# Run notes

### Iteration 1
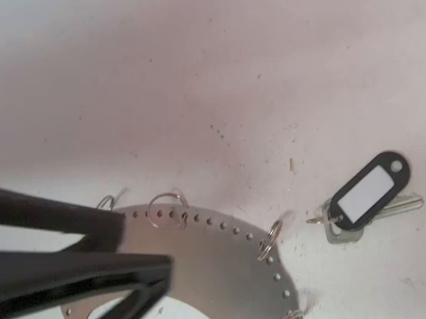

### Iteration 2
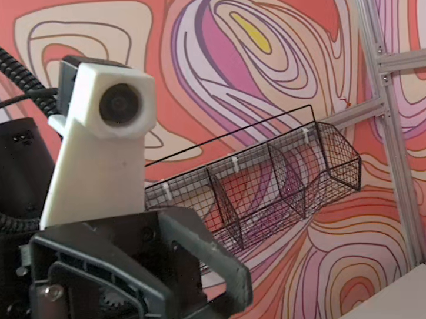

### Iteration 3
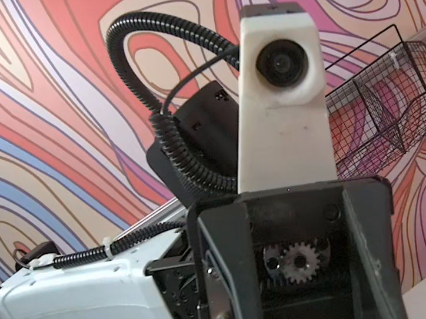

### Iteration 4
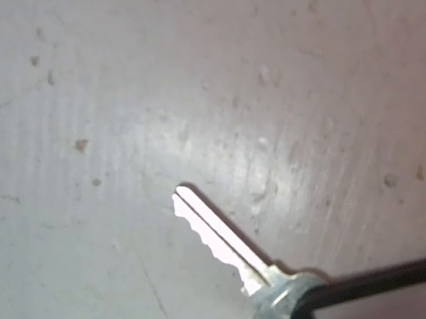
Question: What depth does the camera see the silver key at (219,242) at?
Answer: 0.102 meters

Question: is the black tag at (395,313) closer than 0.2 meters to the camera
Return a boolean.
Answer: true

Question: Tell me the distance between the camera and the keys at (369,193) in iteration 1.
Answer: 0.199 meters

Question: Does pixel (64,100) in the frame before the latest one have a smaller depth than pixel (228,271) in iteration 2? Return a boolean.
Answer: false

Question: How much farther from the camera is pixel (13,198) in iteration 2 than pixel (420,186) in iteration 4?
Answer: 0.210 meters

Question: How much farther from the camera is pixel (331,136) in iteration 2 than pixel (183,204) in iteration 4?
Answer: 0.700 meters

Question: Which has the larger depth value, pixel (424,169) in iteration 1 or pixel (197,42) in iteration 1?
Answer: pixel (197,42) in iteration 1

